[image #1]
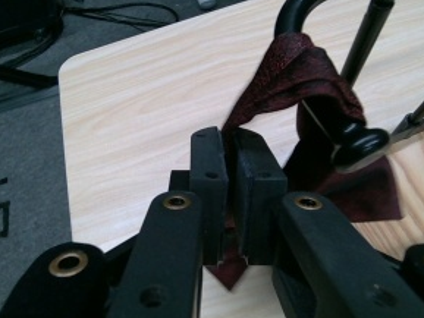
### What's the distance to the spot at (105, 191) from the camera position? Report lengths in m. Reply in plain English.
That's 0.283 meters.

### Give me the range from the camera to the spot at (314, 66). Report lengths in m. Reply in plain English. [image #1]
0.070 meters from the camera.

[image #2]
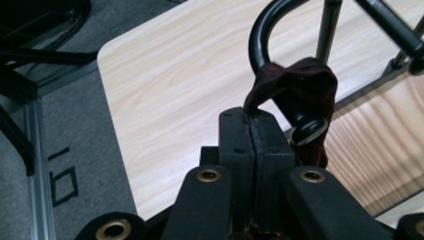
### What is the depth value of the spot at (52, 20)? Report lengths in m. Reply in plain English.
About 1.340 meters.

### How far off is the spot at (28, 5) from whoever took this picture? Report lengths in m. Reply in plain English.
I'd estimate 1.243 meters.

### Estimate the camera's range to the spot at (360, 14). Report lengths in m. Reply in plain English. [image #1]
I'd say 0.345 meters.

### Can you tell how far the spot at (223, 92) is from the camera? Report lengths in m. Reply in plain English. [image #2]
Somewhere near 0.329 meters.

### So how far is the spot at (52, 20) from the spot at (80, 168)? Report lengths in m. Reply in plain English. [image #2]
approx 0.720 meters

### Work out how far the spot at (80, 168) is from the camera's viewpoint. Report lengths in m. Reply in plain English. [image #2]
The camera is 1.076 meters from the spot at (80, 168).

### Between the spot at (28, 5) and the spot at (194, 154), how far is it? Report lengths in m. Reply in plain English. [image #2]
I'd say 1.296 meters.

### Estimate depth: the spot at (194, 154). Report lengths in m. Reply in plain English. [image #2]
Approximately 0.309 meters.

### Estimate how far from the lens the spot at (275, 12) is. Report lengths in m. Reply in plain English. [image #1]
0.362 meters from the camera.

